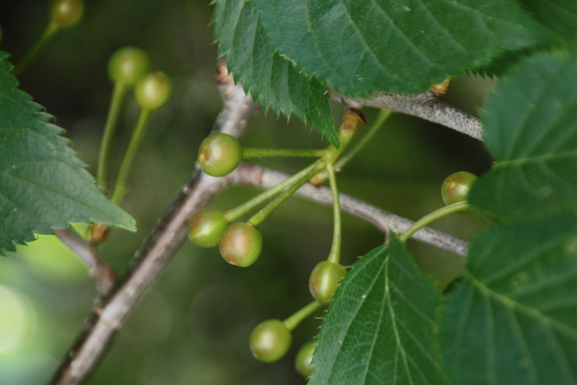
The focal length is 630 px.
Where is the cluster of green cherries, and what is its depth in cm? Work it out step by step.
Pixel: (250, 238)
Opposite edges: (250, 348), (363, 118)
Size in pixels = √((363 - 250)² + (348 - 118)²) = 256 px
True size ≈ 4.3 cm
Distance = focal length × true size / size in pixels = 630 × 4.3 / 256 = 10.6 cm
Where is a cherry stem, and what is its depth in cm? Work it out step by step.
Pixel: (109, 133)
Opposite edges: (100, 186), (120, 81)
Size in pixels = √((120 - 100)² + (186 - 81)²) = 107 px
True size ≈ 2.3 cm
Distance = focal length × true size / size in pixels = 630 × 2.3 / 107 = 13.5 cm
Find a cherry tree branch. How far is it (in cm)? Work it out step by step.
Pixel: (346, 205)
Opposite edges: (237, 168), (467, 246)
Size in pixels = √((467 - 237)² + (246 - 168)²) = 243 px
True size ≈ 4.7 cm
Distance = focal length × true size / size in pixels = 630 × 4.7 / 243 = 12.2 cm
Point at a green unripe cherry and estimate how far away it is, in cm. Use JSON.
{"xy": [270, 340], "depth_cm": 11.8}
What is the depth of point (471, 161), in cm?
18.0
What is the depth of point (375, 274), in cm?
9.4
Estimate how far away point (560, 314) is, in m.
0.073
